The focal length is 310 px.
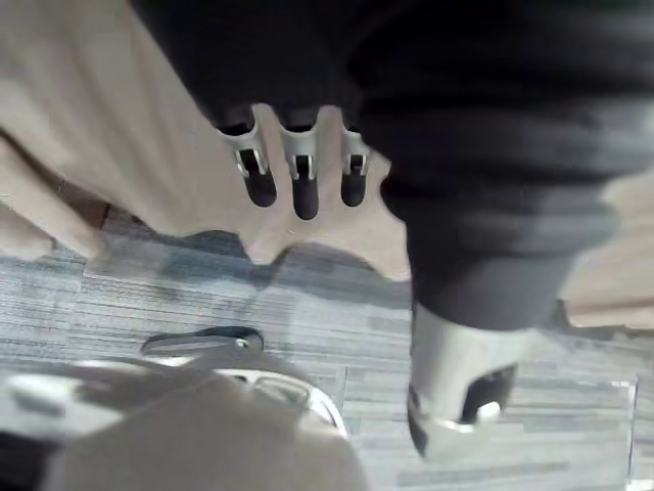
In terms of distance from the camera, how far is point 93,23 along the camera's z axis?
0.361 ft

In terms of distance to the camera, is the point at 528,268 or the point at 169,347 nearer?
the point at 528,268

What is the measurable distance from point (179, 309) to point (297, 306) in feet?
0.674

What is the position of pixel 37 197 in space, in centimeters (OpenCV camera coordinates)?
(-21.9, -4.3, 22.6)

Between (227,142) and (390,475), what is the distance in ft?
2.385

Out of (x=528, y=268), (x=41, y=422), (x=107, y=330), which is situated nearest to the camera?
(x=528, y=268)

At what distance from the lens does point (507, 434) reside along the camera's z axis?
75.1 centimetres

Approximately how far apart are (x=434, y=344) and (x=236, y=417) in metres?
0.092

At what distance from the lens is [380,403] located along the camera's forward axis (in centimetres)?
64.1

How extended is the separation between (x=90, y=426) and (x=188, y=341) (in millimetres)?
452

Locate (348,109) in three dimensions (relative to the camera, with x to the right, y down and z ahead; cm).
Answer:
(0.3, -3.1, 6.6)

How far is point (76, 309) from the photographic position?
1.580 feet

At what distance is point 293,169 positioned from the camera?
0.147 metres

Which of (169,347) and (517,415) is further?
(517,415)

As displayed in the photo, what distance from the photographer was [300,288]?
60.5 centimetres

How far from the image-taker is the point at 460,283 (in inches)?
2.26

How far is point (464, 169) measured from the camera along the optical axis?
0.166ft

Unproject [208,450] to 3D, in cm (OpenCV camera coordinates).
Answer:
(-4.2, 6.4, 10.2)

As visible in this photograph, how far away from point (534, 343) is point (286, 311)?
2.160 ft

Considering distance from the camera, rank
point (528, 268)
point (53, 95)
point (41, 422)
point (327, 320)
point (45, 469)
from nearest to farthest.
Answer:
point (528, 268) < point (45, 469) < point (41, 422) < point (53, 95) < point (327, 320)

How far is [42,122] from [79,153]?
30 millimetres

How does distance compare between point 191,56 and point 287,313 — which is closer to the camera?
point 191,56

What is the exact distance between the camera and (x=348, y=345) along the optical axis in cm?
62.9
